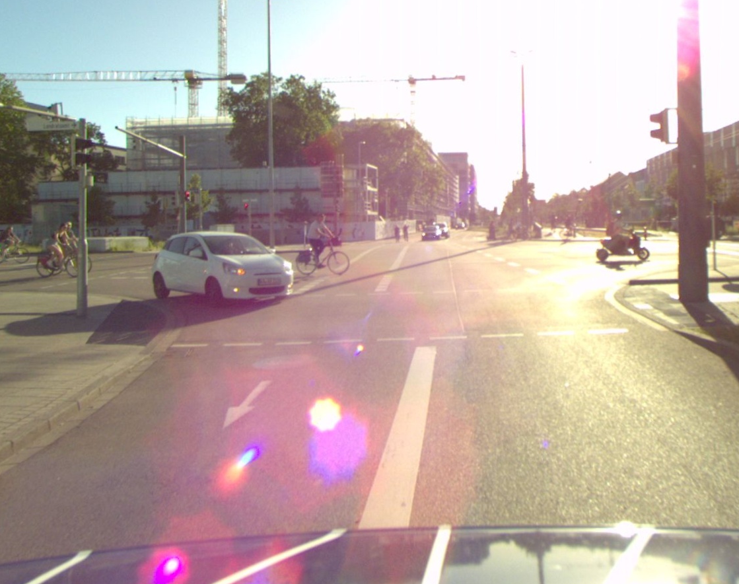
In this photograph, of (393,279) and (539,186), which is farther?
(539,186)

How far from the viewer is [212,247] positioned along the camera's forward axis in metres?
14.9

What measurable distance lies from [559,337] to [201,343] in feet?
17.2

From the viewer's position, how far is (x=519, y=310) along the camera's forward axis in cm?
1051

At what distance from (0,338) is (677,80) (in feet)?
38.3

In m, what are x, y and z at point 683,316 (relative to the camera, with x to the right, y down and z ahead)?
(4.95, 0.38, 8.91)

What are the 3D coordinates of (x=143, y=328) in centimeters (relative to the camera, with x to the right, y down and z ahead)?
(-376, 55, 1109)

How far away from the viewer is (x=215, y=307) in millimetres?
12130

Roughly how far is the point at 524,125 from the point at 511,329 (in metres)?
39.2

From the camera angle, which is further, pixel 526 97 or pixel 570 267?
pixel 526 97

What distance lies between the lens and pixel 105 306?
13.5 metres

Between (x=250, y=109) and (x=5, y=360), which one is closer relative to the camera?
(x=5, y=360)

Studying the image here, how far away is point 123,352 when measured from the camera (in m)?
9.10

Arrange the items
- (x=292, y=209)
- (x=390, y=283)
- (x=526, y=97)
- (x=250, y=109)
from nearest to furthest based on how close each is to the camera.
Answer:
1. (x=390, y=283)
2. (x=526, y=97)
3. (x=292, y=209)
4. (x=250, y=109)

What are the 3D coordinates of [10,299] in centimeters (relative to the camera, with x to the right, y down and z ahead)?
(-859, 7, 1613)

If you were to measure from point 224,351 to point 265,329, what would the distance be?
1.36 m

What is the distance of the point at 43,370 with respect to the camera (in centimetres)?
799

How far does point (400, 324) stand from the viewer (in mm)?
9957

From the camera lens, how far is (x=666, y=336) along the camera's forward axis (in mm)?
7607

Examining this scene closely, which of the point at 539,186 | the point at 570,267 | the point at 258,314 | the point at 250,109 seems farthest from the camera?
the point at 250,109

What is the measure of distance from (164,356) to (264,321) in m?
2.57

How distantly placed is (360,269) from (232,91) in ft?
216

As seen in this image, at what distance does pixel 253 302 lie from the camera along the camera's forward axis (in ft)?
40.0
